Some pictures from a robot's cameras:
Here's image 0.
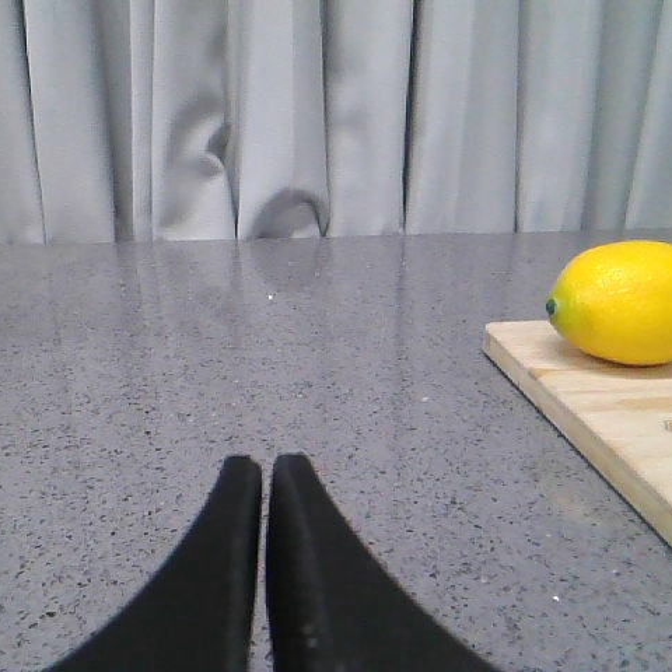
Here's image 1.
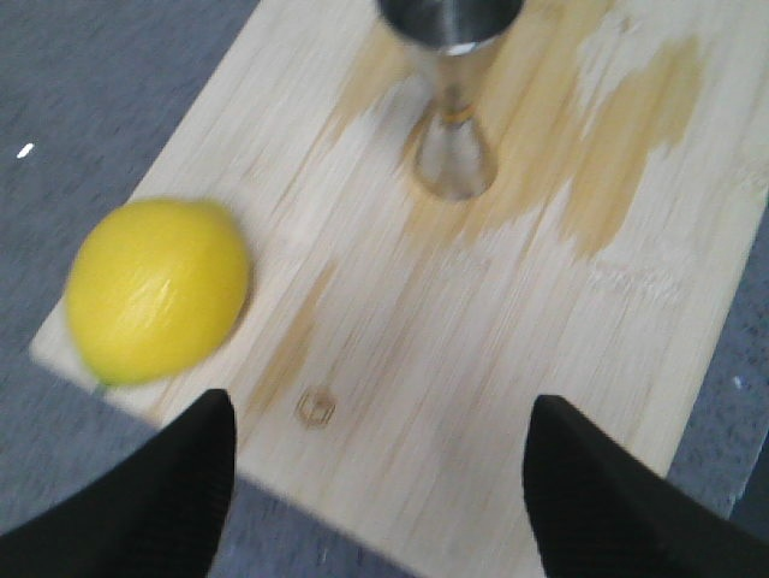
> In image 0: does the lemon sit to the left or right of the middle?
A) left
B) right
B
